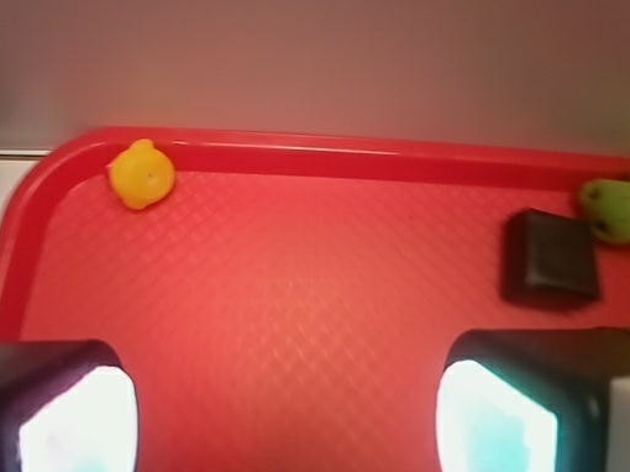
How far away does the spot at pixel [567, 208] sit from the point where this was shot?

25.4 cm

Of the spot at pixel [425, 30] and the spot at pixel [187, 153], which sits deeper in the scene?

the spot at pixel [187, 153]

If you measured straight from the spot at pixel [187, 153] to the spot at pixel [382, 24] with a ruler, what would you get?

11.9 cm

How long would a straight line from the spot at pixel [425, 30] to the spot at pixel [256, 382] be?

18.0 cm

